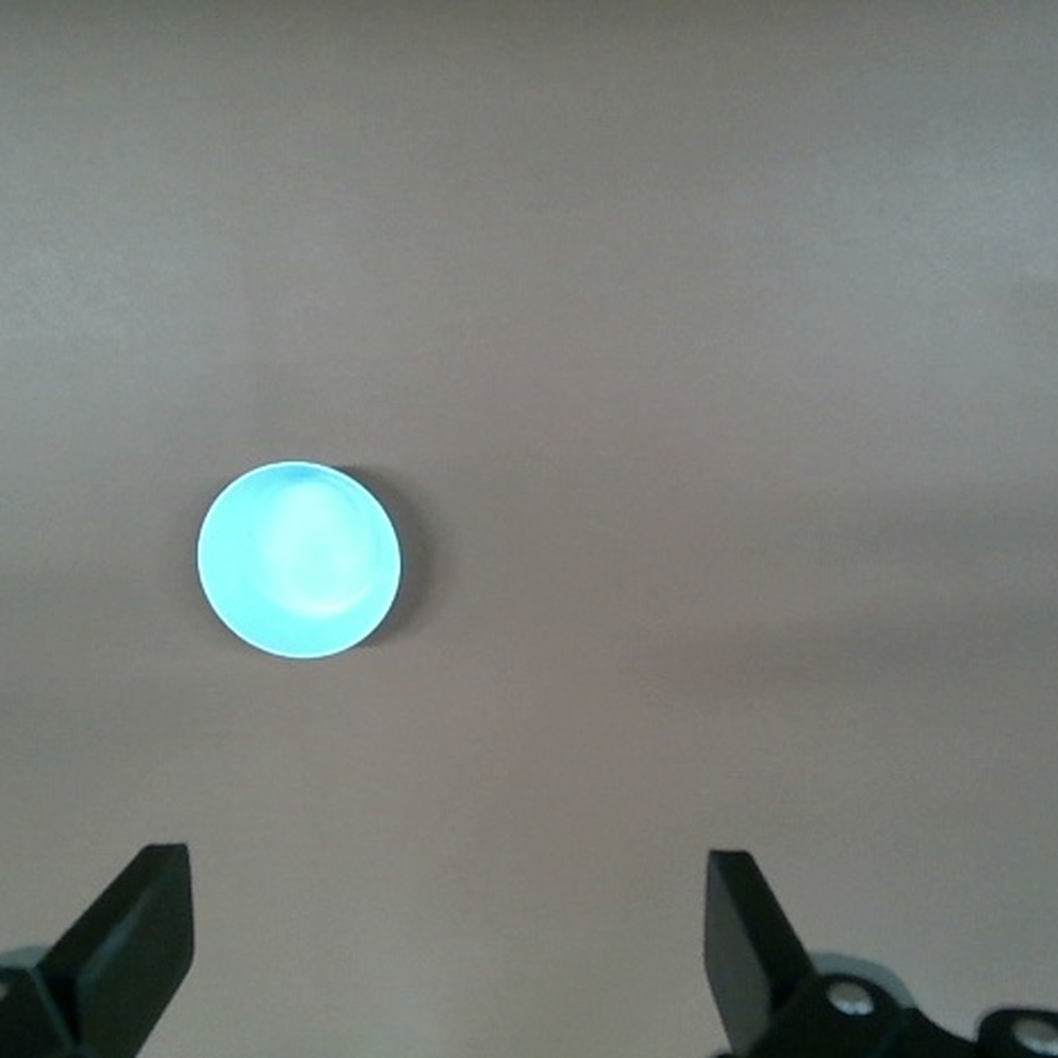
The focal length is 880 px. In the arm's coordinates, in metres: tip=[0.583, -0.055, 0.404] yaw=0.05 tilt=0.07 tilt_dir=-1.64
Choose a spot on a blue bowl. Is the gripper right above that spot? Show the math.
Blue bowl: pixel (299, 560)
Going straight down, the gripper lands at: (497, 529)
Gap right in the picture ≈ -0.126 m
Gap up in the picture ≈ -0.020 m
Picture right, in the arm's axes = (cos(yaw), sin(yaw)) = (cos(0.05), sin(0.05)) = (0.999, 0.050)
Picture up, in the arm's axes = (-sin(yaw), cos(yaw)) = (-0.050, 0.999)
Move = gap right × picture right + gap up × picture up = -0.126 × (0.999, 0.050) + (-0.020) × (-0.050, 0.999) = (-0.125, -0.026) m
New position = tip + move = (0.583, -0.055) + (-0.125, -0.026) = (0.458, -0.081) m
Distance to move = √((-0.125)² + (-0.026)²) = 0.128 m
Lined up (within 0.02 m)? 0.128 ≥ 0.02, so no
